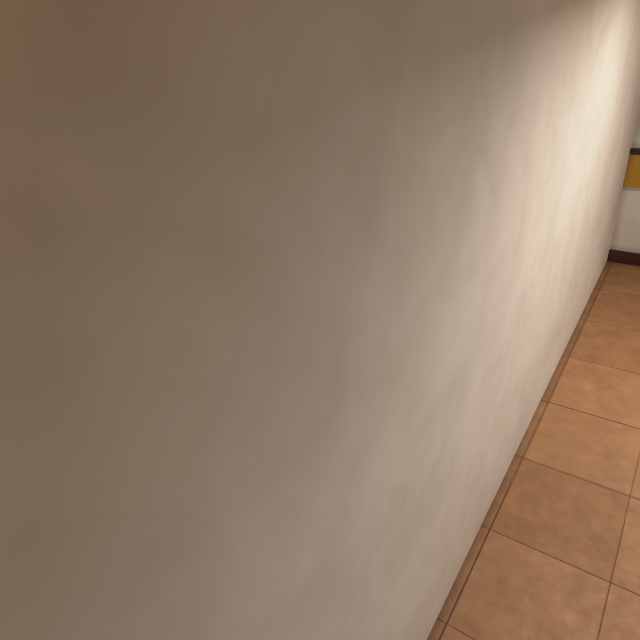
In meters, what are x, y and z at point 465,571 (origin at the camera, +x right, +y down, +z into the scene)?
(0.751, 1.299, 2.706)

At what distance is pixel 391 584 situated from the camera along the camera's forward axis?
1.782 metres

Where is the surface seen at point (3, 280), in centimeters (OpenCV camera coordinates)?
(-30.5, -3.8, 50.6)

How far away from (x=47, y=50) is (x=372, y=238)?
2.352ft

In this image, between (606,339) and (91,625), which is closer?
(91,625)

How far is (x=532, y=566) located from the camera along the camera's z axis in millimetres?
2694

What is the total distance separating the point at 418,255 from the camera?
1324mm

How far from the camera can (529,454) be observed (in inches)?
130.66

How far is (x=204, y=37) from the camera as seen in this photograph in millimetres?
633

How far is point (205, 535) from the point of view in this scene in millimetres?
863

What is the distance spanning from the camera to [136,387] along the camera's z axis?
671mm

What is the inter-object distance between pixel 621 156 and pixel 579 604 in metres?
3.513

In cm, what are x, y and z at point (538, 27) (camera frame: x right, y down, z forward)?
(71.1, -95.1, 170.4)

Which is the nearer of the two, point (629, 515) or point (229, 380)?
point (229, 380)

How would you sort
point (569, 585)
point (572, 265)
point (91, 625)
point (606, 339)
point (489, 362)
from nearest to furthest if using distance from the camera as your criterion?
1. point (91, 625)
2. point (489, 362)
3. point (569, 585)
4. point (572, 265)
5. point (606, 339)

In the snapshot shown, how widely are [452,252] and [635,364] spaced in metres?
3.189

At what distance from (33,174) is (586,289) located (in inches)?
185.66

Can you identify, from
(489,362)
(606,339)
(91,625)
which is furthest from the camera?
(606,339)

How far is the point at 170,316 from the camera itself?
2.267 feet

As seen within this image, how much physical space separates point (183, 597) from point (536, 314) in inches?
97.33

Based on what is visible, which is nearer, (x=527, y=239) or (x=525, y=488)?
(x=527, y=239)

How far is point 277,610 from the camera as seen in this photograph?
113.5 cm

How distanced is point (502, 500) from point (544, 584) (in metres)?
0.517
